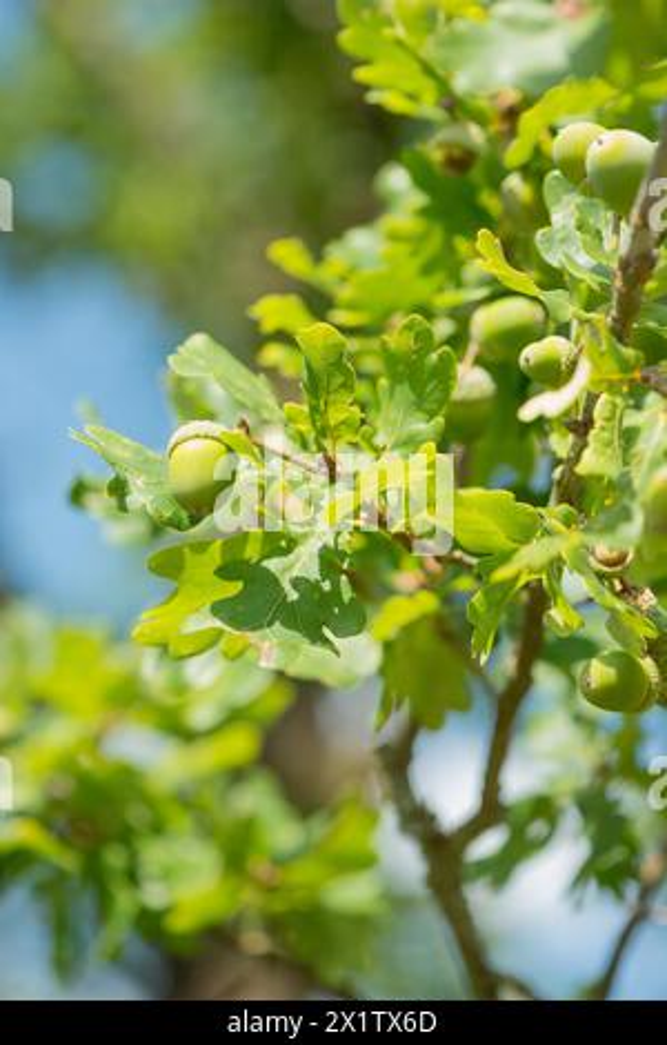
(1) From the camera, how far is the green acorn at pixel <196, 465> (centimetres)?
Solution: Approximately 51.2 cm
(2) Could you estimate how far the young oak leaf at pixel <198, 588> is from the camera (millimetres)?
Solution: Approximately 517 mm
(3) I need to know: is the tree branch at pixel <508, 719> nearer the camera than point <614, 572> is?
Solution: No
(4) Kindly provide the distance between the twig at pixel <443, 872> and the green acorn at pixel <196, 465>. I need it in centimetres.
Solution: Approximately 19.8 cm
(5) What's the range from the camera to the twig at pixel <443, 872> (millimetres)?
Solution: Approximately 661 mm
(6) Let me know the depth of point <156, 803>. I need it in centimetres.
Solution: Approximately 75.5 cm
